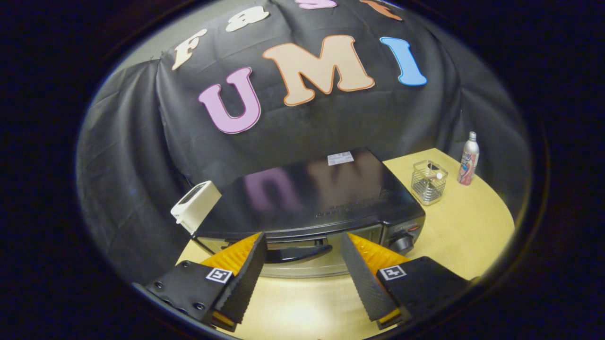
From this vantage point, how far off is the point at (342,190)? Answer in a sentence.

The point at (342,190) lies at roughly 7.9 in from the camera.

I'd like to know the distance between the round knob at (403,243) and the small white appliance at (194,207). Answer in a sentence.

The round knob at (403,243) and the small white appliance at (194,207) sit about 21.1 in from each other.

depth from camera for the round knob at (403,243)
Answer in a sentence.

Measured from the camera, the round knob at (403,243) is 5.8 in away.

